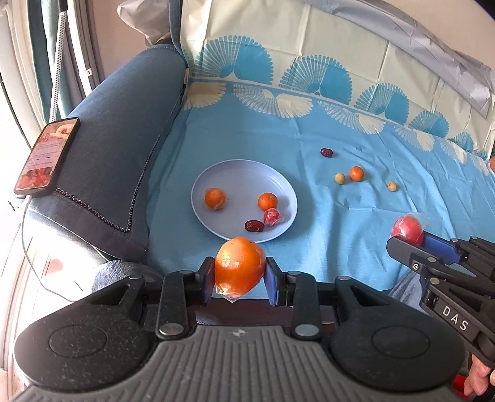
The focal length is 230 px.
Operator: the large orange fruit at [239, 261] how wide
Robot: 0.030 metres
Operator: Distance from the large orange fruit at [239, 261] to the blue cloth at [339, 232]?
Robot: 0.345 metres
Operator: Say the depth of the large orange fruit at [239, 261].
Robot: 0.133 metres
